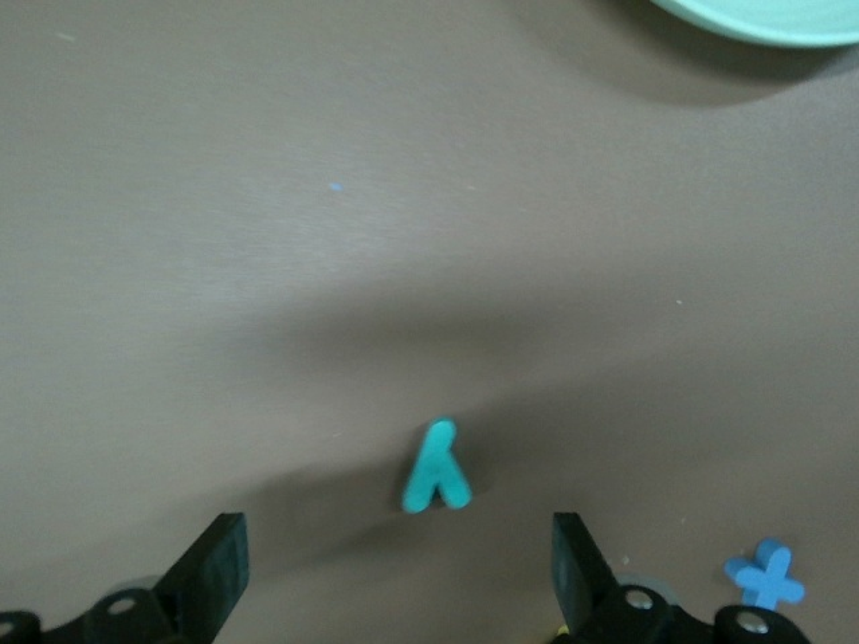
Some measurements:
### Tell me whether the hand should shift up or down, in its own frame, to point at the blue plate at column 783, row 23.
Up

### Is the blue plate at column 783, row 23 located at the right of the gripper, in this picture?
Yes

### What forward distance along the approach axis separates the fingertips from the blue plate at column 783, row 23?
1.4 inches

